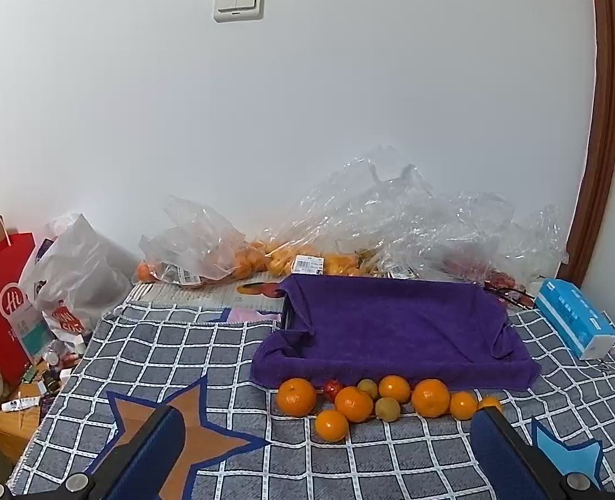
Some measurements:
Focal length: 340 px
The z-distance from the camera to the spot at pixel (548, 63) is 51.8 cm.
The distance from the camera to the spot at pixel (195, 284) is 53.7 cm.
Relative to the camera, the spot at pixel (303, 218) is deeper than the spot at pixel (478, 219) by 13.2 cm.
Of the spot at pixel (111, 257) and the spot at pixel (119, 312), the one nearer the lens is the spot at pixel (119, 312).
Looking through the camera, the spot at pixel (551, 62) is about 51.6 cm away.
